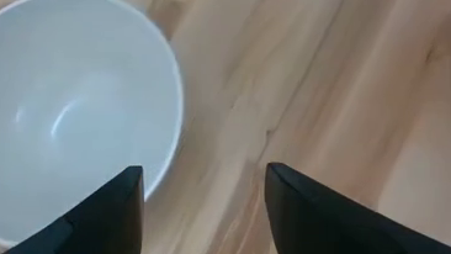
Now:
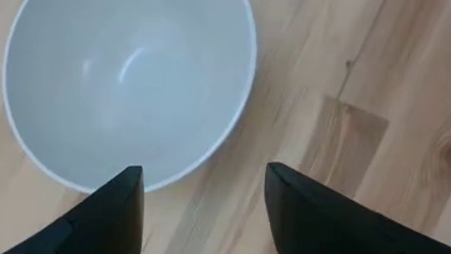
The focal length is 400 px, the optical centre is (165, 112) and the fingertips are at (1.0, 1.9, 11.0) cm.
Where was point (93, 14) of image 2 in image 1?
[29, 65]
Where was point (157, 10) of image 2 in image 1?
[93, 68]
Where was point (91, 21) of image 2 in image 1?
[27, 72]
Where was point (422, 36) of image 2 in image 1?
[332, 113]
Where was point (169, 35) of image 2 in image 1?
[103, 92]
